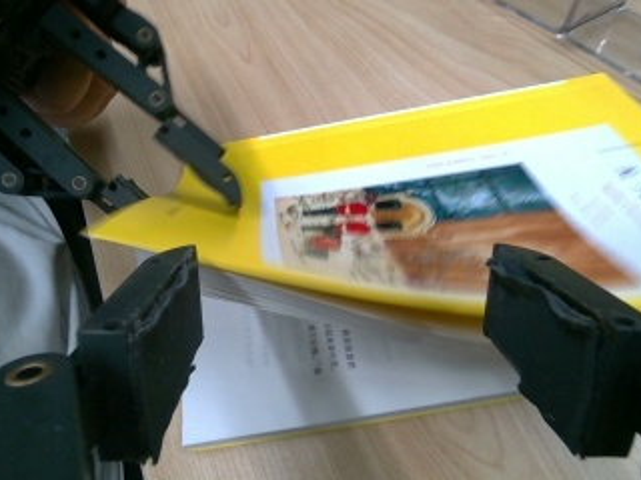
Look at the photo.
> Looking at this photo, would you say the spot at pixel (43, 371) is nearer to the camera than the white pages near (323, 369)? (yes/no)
Yes
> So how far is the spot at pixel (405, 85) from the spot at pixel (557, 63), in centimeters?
8.9 cm
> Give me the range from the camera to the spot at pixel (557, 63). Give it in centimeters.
25.6 cm
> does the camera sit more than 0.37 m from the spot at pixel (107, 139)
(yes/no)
No
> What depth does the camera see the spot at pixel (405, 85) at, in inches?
10.2 in
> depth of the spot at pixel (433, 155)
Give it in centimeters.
21.6 cm
